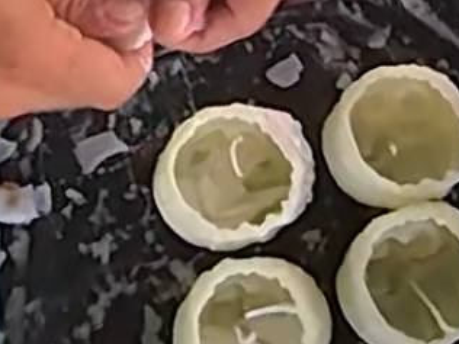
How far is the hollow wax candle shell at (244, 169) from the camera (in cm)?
50.7
